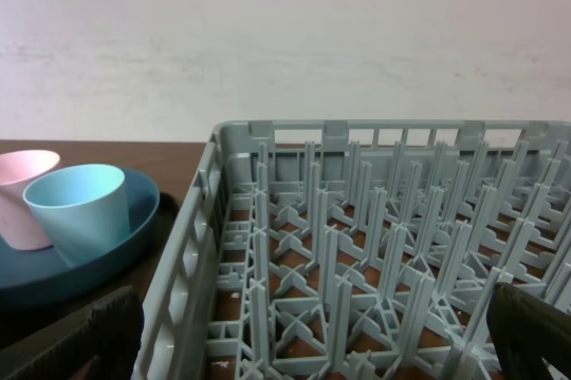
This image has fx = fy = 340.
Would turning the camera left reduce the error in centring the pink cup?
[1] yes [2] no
1
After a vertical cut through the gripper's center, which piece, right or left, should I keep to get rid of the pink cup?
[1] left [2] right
2
